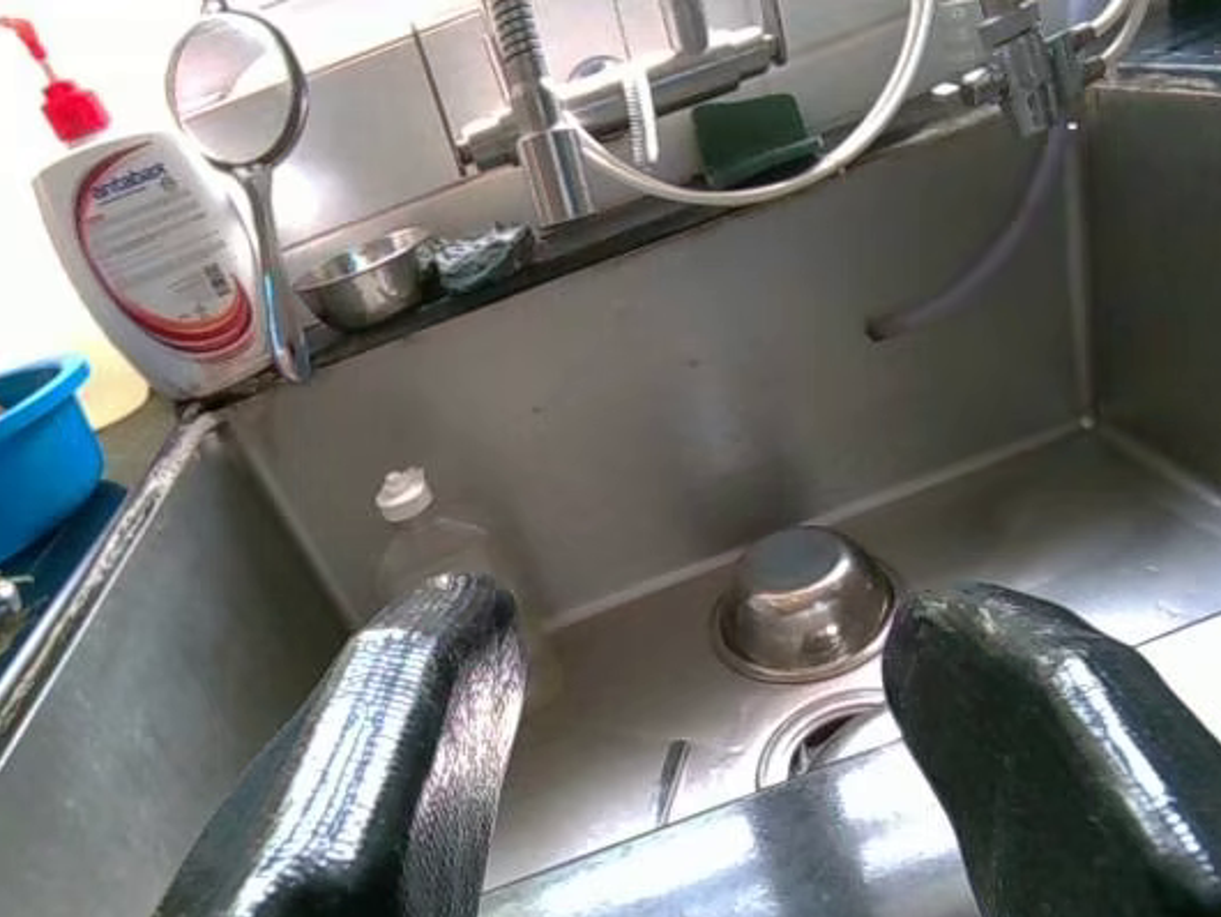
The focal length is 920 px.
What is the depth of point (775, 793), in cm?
15.2
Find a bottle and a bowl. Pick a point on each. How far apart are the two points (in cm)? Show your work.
Bottle: at (429, 547), depth ≈ 51.5 cm
Bowl: at (805, 600), depth ≈ 53.6 cm
Difference across the image ≈ 21.6 cm
Depth difference = 53.6 − 51.5 = 2.1 cm
Total distance = √(difference across the image² + depth difference²) = √(21.6² + 2.1²) = 21.7 cm
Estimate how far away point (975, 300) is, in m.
0.583
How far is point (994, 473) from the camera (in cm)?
62.5
